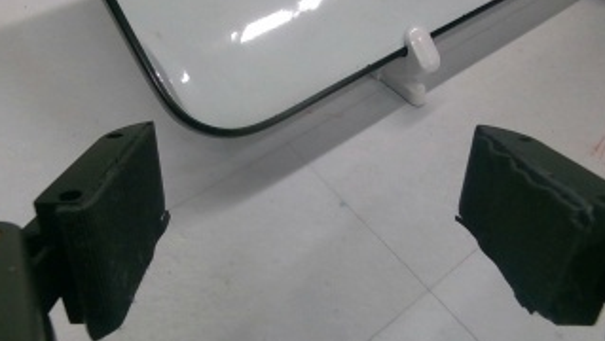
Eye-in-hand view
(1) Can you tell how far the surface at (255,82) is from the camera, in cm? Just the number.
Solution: 17.1
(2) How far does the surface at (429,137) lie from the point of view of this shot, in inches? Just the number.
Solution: 8.1
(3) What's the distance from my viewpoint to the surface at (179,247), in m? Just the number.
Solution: 0.167
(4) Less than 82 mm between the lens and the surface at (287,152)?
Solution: No.
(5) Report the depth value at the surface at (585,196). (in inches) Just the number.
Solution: 3.0
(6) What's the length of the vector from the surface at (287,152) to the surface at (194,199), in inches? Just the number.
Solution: 1.9
